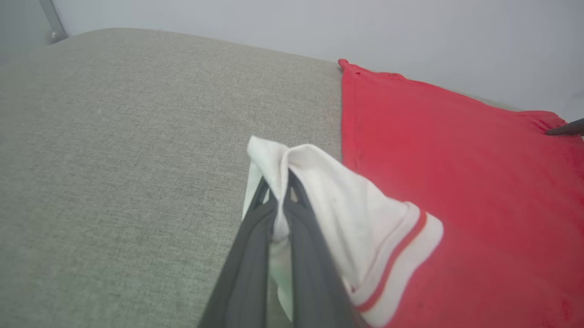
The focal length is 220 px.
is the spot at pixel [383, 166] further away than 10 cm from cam yes
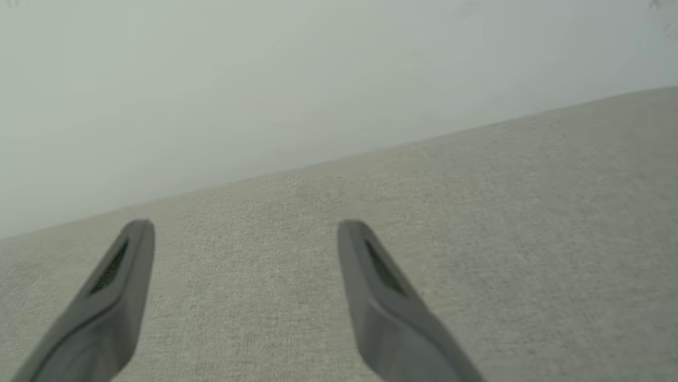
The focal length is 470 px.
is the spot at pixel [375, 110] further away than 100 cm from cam no
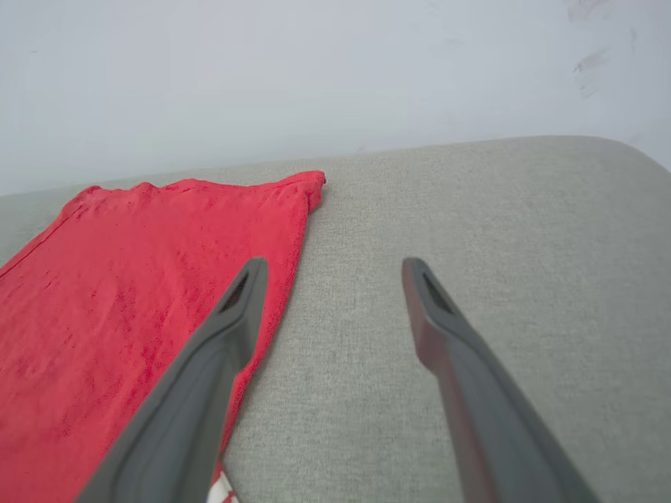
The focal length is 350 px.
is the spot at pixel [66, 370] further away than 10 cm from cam yes
